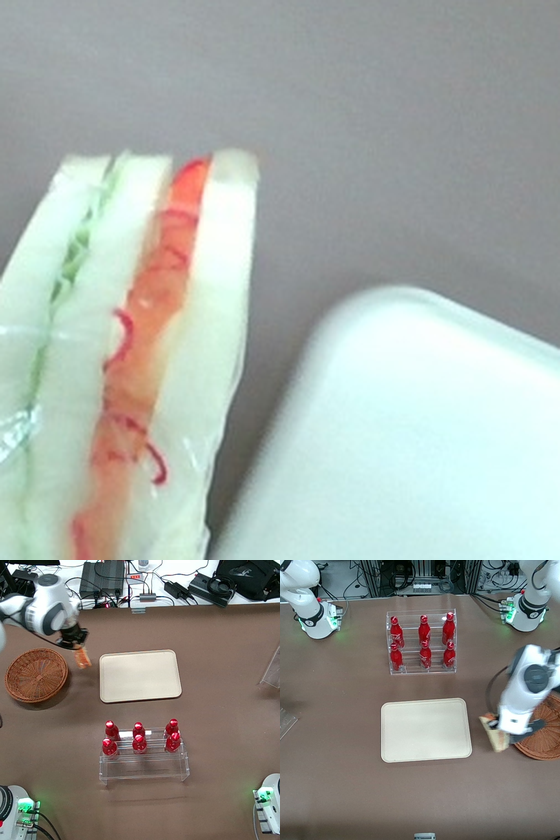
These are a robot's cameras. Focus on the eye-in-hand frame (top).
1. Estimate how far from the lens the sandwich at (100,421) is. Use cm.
13.2 centimetres, roughly.
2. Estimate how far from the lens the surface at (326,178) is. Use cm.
32.9 centimetres, roughly.
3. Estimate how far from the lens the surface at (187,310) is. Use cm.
15.1 centimetres, roughly.
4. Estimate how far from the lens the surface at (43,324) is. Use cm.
14.2 centimetres, roughly.
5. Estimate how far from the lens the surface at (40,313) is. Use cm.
14.4 centimetres, roughly.
